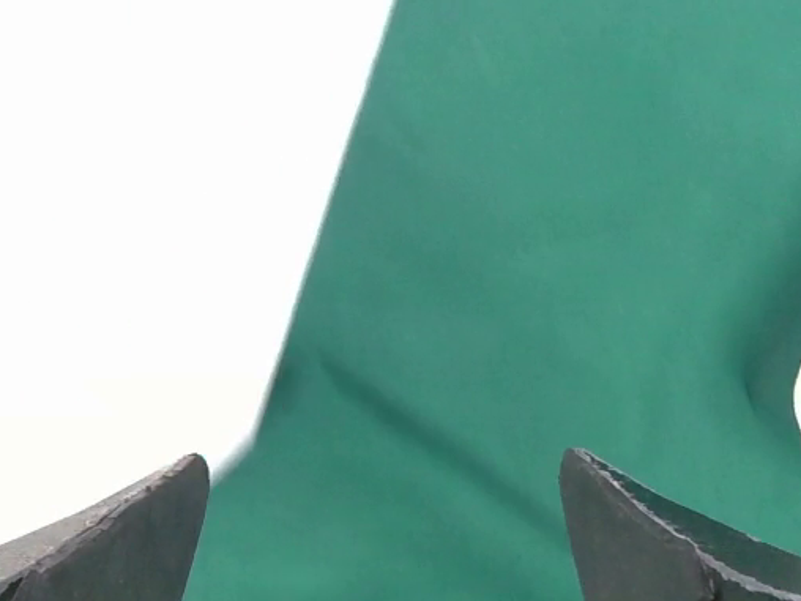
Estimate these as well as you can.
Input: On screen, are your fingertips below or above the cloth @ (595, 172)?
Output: Below.
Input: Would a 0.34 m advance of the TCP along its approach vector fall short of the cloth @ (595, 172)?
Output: No.
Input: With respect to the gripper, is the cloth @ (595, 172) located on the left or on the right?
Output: Right.
